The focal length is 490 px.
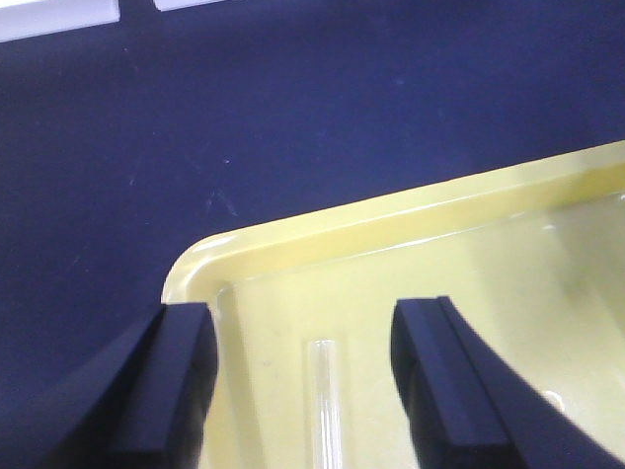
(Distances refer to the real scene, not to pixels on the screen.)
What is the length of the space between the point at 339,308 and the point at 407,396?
0.199 metres

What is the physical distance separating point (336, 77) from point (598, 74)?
18.9 centimetres

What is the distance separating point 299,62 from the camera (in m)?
0.353

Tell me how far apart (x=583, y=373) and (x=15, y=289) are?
337mm

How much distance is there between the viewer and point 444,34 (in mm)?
363

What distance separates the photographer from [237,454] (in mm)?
264

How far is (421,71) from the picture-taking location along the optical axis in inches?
13.84

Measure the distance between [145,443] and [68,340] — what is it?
0.817ft

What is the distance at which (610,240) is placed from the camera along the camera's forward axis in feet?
1.020

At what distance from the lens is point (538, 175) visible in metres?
0.291

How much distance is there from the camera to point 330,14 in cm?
36.8

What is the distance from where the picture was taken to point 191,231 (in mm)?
308

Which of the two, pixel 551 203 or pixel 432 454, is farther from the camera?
pixel 551 203

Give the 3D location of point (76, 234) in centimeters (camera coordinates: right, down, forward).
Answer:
(-15.0, 0.0, 30.7)

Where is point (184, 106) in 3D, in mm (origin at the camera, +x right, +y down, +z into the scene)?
(-91, -91, 340)

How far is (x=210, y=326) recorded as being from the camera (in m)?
0.109

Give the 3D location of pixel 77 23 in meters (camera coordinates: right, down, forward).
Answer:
(-0.172, -0.155, 0.347)

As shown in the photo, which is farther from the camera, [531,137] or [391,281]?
[531,137]

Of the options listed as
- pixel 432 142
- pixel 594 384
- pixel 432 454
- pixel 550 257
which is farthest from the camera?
pixel 432 142

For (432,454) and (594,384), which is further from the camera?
(594,384)

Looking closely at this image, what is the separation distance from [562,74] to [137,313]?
0.333 m

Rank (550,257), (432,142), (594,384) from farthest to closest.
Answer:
(432,142) > (550,257) > (594,384)

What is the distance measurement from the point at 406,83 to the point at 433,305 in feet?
0.908
